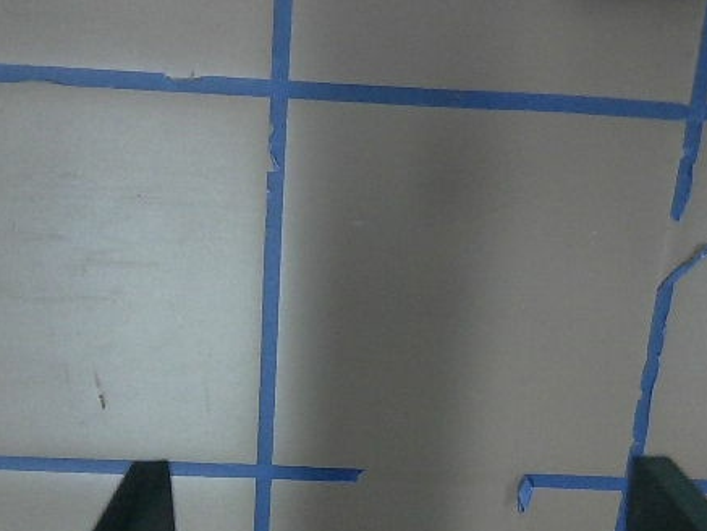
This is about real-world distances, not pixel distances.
The Euclidean distance from the spot at pixel (448, 117) to the spot at pixel (667, 237) measures 5.9 inches.
The Euclidean distance from the spot at pixel (592, 4) to the spot at pixel (379, 455) measures 11.6 inches.
The Euclidean distance from the spot at pixel (38, 363) to the spot at pixel (613, 369) measures 14.0 inches.
In this image, the depth of the spot at pixel (448, 117) is roughly 17.1 inches.
The z-distance from the camera to the spot at pixel (592, 4) is 16.7 inches.
The spot at pixel (183, 256) sits 17.5 inches from the camera.
The spot at pixel (379, 455) sits 18.9 inches from the camera.
Judging by eye, the spot at pixel (613, 369) is 18.6 inches from the camera.
